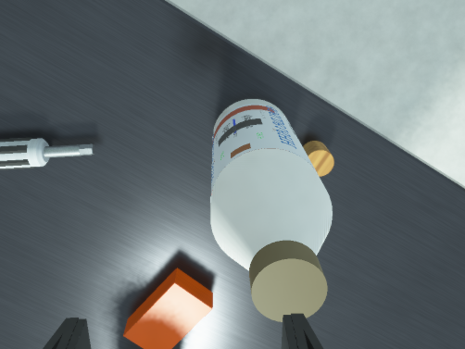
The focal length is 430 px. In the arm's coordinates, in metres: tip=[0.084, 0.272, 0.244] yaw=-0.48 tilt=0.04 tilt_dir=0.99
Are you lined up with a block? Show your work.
Block: at (169, 314)
Where the gripper would land: (206, 109)
Gap right in the image ≈ -0.036 m
Gap up in the image ≈ -0.180 m
Image right, in the arm's axes = (cos(yaw), sin(yaw)) = (cos(-0.48), sin(-0.48)) = (0.887, -0.462)
Image up, in the arm's axes = (-sin(yaw), cos(yaw)) = (0.462, 0.887)
Move = gap right · image right + gap up · image up = -0.036 · (0.887, -0.462) + (-0.180) · (0.462, 0.887) = (-0.115, -0.143) m
Goal = tip + move = (0.084, 0.272) + (-0.115, -0.143) = (-0.031, 0.129) m
Length of the move = √((-0.115)² + (-0.143)²) = 0.184 m
Lined up (within 0.02 m)? 0.184 ≥ 0.02, so no
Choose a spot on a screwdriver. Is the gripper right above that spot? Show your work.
Screwdriver: at (9, 153)
Where the gripper would land: (206, 109)
Gap right in the image ≈ -0.150 m
Gap up in the image ≈ -0.028 m
Image right, in the arm's axes = (cos(yaw), sin(yaw)) = (cos(-0.48), sin(-0.48)) = (0.887, -0.462)
Image up, in the arm's axes = (-sin(yaw), cos(yaw)) = (0.462, 0.887)
Move = gap right · image right + gap up · image up = -0.150 · (0.887, -0.462) + (-0.028) · (0.462, 0.887) = (-0.146, 0.044) m
Goal = tip + move = (0.084, 0.272) + (-0.146, 0.044) = (-0.062, 0.316) m
Length of the move = √((-0.146)² + 0.044²) = 0.152 m
Lined up (within 0.02 m)? 0.152 ≥ 0.02, so no
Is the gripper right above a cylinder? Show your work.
Cylinder: at (320, 156)
Where the gripper would land: (206, 109)
Gap right in the image ≈ 0.088 m
Gap up in the image ≈ -0.034 m
Image right, in the arm's axes = (cos(yaw), sin(yaw)) = (cos(-0.48), sin(-0.48)) = (0.887, -0.462)
Image up, in the arm's axes = (-sin(yaw), cos(yaw)) = (0.462, 0.887)
Move = gap right · image right + gap up · image up = 0.088 · (0.887, -0.462) + (-0.034) · (0.462, 0.887) = (0.062, -0.071) m
Goal = tip + move = (0.084, 0.272) + (0.062, -0.071) = (0.146, 0.201) m
Length of the move = √(0.062² + (-0.071)²) = 0.094 m
Lined up (within 0.02 m)? 0.094 ≥ 0.02, so no
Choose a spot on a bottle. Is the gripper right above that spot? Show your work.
Bottle: at (269, 208)
Where the gripper would land: (206, 109)
Gap right in the image ≈ 0.032 m
Gap up in the image ≈ -0.006 m
Image right, in the arm's axes = (cos(yaw), sin(yaw)) = (cos(-0.48), sin(-0.48)) = (0.887, -0.462)
Image up, in the arm's axes = (-sin(yaw), cos(yaw)) = (0.462, 0.887)
Move = gap right · image right + gap up · image up = 0.032 · (0.887, -0.462) + (-0.006) · (0.462, 0.887) = (0.026, -0.020) m
Goal = tip + move = (0.084, 0.272) + (0.026, -0.020) = (0.110, 0.252) m
Length of the move = √(0.026² + (-0.020)²) = 0.033 m
Lined up (within 0.02 m)? 0.033 ≥ 0.02, so no
